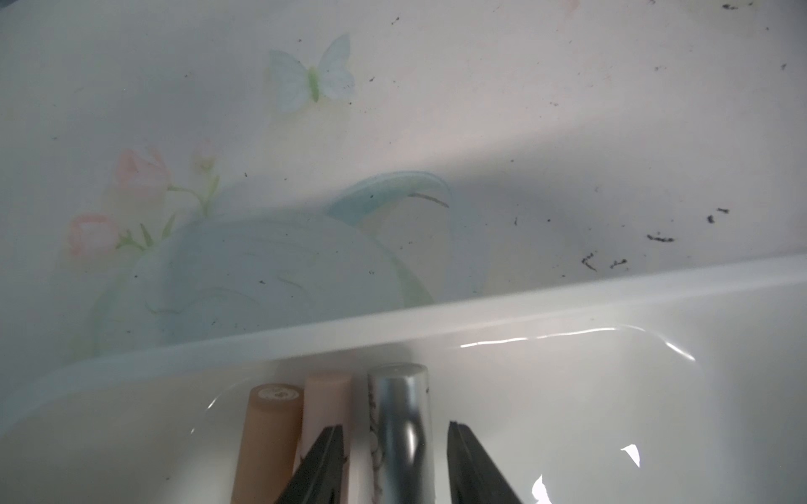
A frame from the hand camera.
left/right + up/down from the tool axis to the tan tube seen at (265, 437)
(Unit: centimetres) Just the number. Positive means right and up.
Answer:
[-4.8, -1.1]
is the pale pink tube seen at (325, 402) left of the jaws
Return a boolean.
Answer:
true
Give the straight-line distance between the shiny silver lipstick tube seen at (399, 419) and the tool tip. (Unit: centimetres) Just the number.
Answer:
0.8
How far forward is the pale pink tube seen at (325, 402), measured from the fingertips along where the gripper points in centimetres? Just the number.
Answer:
1.1
